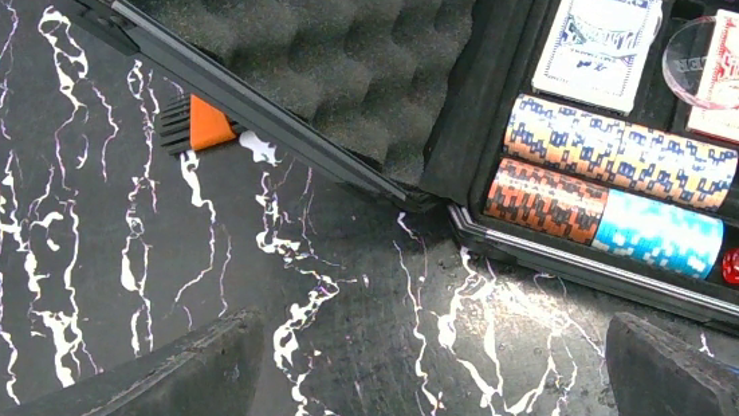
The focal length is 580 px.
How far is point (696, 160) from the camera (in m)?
0.34
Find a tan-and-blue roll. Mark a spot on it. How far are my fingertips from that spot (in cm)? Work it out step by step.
Where the fingertips would meet: pixel (432, 323), depth ≈ 14.9 cm
Tan-and-blue roll: pixel (667, 167), depth ≈ 34.1 cm
Ahead = object depth − fingertip depth = 34.1 − 14.9 = 19.2 cm
Right of the fingertips ≈ 13.6 cm
Down from the fingertips ≈ -6.9 cm
Straight-line distance = √(ahead² + right² + down²) = √(19.2² + 13.6² + (-6.9)²) = 24.5 cm
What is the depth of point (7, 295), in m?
0.40
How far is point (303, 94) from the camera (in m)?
0.28
